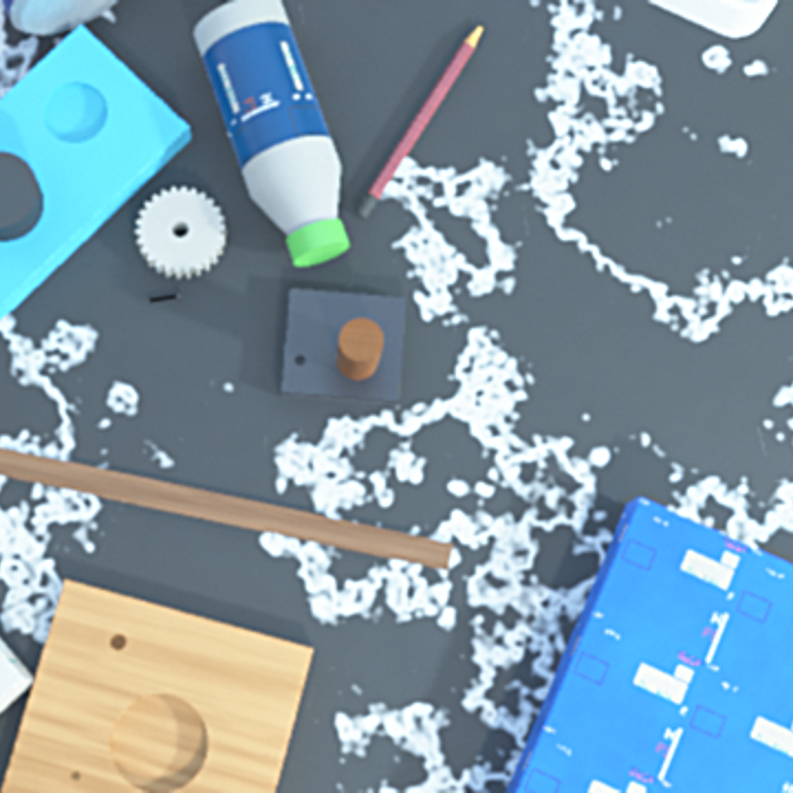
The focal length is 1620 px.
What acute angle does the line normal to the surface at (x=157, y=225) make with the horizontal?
90 deg
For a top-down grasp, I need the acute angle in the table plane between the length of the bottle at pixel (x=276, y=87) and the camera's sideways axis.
70 deg
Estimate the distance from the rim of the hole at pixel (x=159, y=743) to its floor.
0.008 m
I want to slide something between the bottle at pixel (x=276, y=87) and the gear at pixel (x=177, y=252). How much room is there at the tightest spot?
0.019 m
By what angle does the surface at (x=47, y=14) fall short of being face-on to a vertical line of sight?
90 deg
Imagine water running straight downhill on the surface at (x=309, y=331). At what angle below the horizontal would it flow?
0 deg
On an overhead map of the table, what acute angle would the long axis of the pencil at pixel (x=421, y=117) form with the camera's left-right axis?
59 deg
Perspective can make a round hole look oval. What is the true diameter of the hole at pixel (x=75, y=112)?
0.035 m
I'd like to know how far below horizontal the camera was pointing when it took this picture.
78 deg
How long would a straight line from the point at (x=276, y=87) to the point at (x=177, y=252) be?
0.101 m
